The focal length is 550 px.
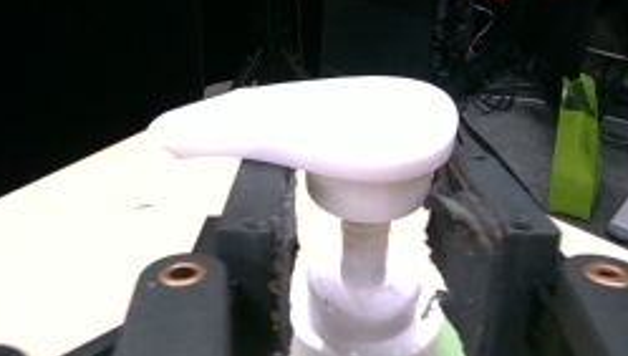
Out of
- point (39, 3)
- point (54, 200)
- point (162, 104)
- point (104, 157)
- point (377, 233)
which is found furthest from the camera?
point (162, 104)

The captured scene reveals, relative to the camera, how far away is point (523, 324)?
3.06 inches

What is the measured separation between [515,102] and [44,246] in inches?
69.59

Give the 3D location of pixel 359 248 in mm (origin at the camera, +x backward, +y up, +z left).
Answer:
(-108, -14, -9)

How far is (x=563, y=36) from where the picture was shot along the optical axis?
156.3 centimetres

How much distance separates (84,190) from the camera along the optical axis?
0.51 meters

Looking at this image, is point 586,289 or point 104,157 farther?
point 104,157

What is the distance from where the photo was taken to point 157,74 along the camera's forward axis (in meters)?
1.42

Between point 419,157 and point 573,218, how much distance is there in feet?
4.75

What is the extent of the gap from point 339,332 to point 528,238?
0.05 meters

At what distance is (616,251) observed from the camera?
0.43m

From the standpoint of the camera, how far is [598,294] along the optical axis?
66 millimetres

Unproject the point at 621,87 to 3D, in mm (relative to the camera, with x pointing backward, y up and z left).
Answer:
(-1883, 317, -1072)

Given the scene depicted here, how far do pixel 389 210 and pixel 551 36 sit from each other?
1775 mm

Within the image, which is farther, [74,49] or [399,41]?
[399,41]

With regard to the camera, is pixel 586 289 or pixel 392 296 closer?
pixel 586 289

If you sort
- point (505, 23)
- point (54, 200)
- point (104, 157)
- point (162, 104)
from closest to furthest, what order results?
1. point (54, 200)
2. point (104, 157)
3. point (162, 104)
4. point (505, 23)

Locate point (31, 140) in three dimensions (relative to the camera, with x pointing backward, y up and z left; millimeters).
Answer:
(-1219, 85, 630)

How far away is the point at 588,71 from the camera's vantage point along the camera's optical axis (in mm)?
1986

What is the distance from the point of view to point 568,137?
4.233 ft

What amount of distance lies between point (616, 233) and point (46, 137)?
53.46 inches

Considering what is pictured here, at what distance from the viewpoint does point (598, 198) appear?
1.47m

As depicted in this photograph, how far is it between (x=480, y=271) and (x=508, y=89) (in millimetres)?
2057
